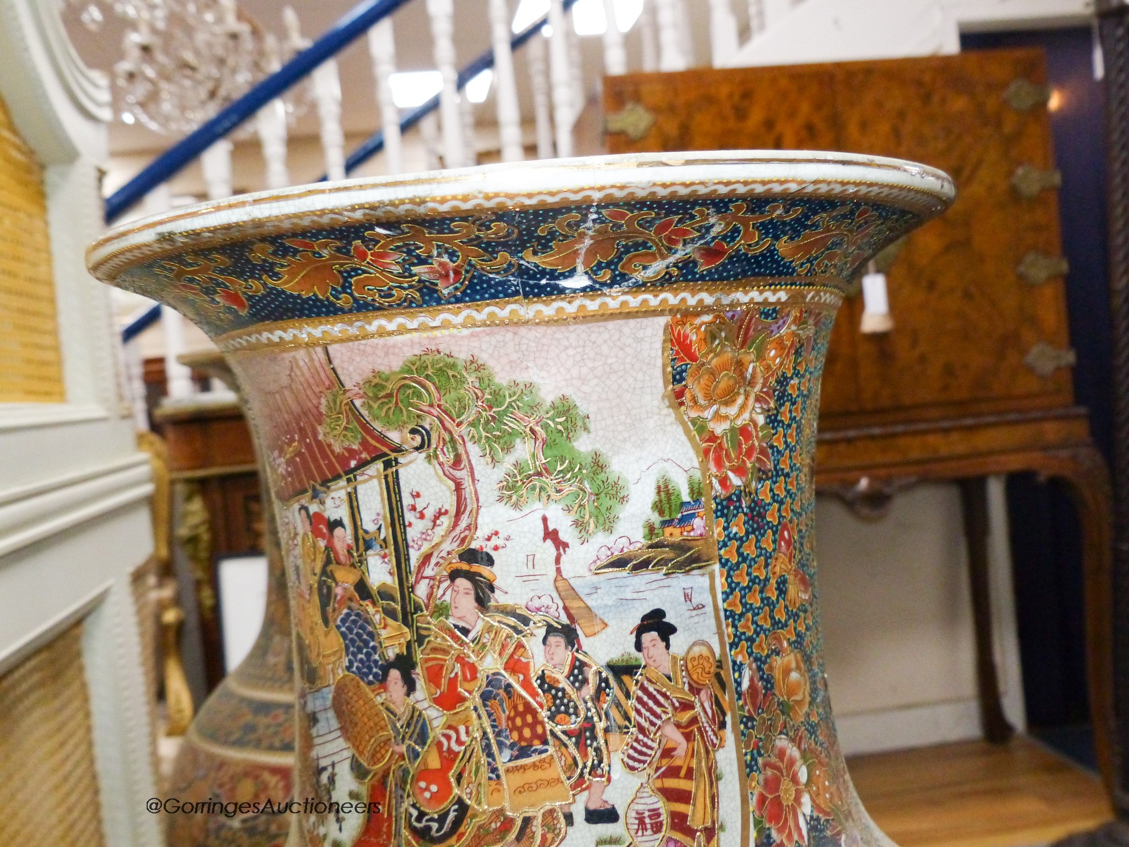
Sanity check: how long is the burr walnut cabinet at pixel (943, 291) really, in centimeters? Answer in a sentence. The object referred to as the burr walnut cabinet at pixel (943, 291) is roughly 150.0 centimeters long.
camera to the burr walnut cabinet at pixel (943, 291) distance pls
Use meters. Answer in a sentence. The estimated depth of the burr walnut cabinet at pixel (943, 291) from the camera is 2.921 meters.
